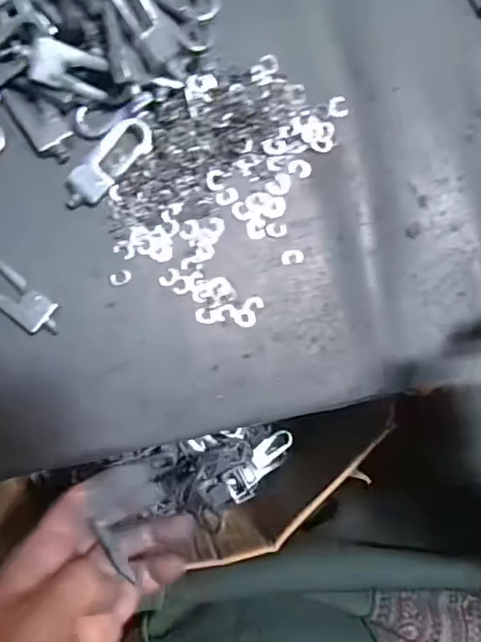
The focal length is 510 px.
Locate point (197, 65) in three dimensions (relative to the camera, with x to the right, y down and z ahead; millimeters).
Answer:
(-18, -104, 213)

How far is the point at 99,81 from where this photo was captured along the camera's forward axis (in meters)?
0.207

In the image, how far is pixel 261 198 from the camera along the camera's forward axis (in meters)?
0.222

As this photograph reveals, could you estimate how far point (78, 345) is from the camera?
0.207m

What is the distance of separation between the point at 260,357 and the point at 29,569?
0.141m

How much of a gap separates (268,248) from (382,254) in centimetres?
5.0

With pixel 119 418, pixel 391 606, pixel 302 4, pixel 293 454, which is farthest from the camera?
pixel 293 454

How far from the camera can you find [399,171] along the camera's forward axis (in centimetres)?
23.4

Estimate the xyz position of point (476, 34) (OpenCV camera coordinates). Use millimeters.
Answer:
(104, -127, 243)

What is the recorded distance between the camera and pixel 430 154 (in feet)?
0.782

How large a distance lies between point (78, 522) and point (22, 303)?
124 millimetres

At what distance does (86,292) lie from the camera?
0.210 meters

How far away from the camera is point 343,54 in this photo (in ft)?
0.751

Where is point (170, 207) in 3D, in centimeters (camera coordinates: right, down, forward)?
(-2.9, -4.7, 21.4)

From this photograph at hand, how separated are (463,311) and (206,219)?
0.123 metres

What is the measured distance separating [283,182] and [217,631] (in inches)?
10.00

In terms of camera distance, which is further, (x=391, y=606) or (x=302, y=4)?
(x=391, y=606)

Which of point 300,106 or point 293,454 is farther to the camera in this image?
point 293,454

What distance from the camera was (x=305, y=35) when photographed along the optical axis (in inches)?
8.97

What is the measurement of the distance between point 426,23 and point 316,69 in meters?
0.056

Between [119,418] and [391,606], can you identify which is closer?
[119,418]

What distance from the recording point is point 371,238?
23.0 centimetres

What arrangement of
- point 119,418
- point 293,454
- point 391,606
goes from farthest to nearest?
point 293,454 > point 391,606 > point 119,418
